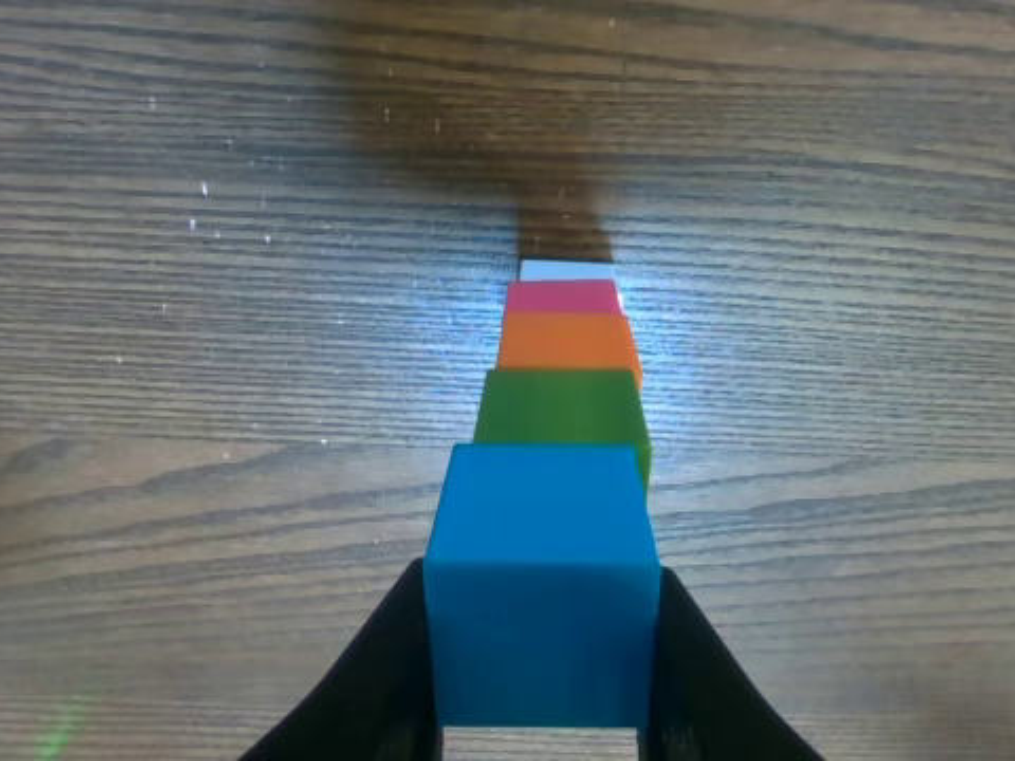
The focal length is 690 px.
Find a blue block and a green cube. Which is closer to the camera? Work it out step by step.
Blue block: at (544, 557), depth ~ 7.8 cm
Green cube: at (544, 404), depth ~ 11.2 cm
Compare the depths: 7.8 < 11.2
Closer to the camera: blue block
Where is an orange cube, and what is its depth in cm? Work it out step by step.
Location: (552, 339)
Edge pixels: (502, 335), (635, 350)
Span in the image = sqrt((635 - 502)**2 + (350 - 335)**2) = 134 px
Real span ~ 2.6 cm
Distance from the camera = focal length * real span / span in the image = 690 * 2.6 / 134 = 13.4 cm
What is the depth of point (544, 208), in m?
0.185
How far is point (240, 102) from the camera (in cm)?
17.4
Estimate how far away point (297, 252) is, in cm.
19.1
